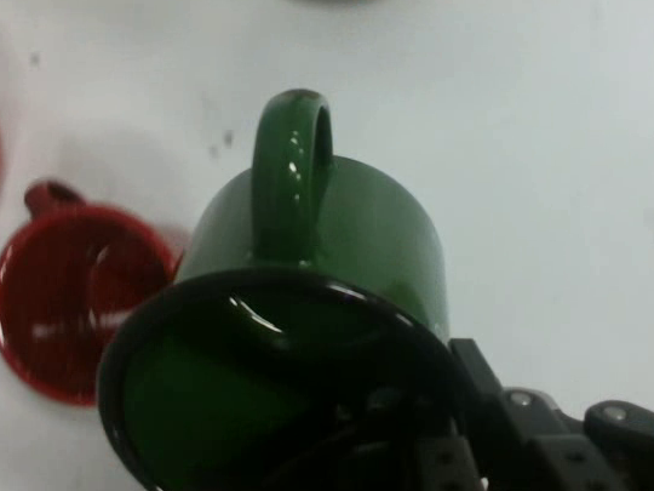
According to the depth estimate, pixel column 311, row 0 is 43 centimetres from the camera.
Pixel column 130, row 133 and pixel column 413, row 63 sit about 17 centimetres from each other.
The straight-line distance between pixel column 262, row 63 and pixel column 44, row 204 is 15 centimetres.
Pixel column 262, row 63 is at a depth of 43 centimetres.
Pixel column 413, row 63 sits 42 centimetres from the camera.
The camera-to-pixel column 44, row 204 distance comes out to 42 centimetres.
